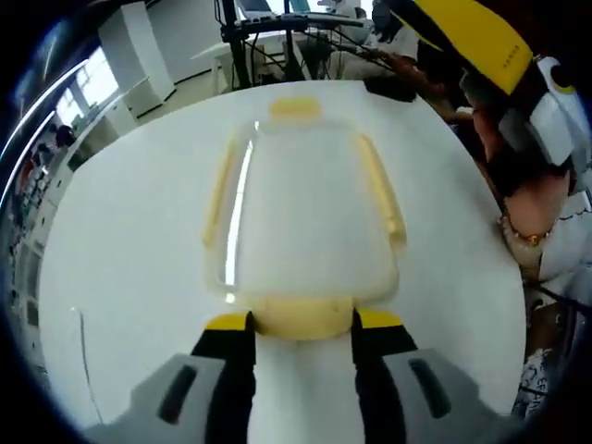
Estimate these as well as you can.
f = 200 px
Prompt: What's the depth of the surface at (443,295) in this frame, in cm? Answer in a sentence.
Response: In camera coordinates, the surface at (443,295) has a depth of 11.5 cm.

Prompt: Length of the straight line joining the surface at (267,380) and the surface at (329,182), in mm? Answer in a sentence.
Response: Between the surface at (267,380) and the surface at (329,182), the distance is 170 mm.

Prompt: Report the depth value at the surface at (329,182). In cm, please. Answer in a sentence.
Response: The camera sees the surface at (329,182) at a depth of 17.5 cm.

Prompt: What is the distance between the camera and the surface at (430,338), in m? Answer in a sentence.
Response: In camera coordinates, the surface at (430,338) has a depth of 0.101 m.

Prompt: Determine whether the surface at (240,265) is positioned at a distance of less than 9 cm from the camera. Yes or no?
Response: no

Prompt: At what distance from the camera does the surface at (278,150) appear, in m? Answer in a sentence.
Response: The camera sees the surface at (278,150) at a depth of 0.203 m.

